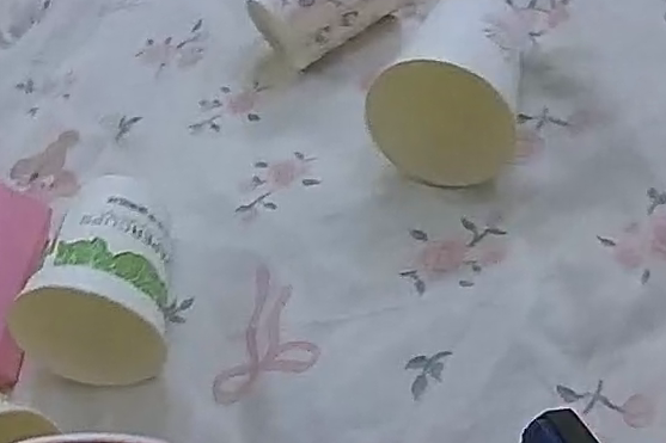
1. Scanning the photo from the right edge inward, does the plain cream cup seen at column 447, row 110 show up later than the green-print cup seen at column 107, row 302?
No
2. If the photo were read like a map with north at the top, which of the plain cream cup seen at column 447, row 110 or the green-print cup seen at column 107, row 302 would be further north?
The plain cream cup
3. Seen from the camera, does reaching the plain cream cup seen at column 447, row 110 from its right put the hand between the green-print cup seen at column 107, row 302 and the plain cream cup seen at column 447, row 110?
No
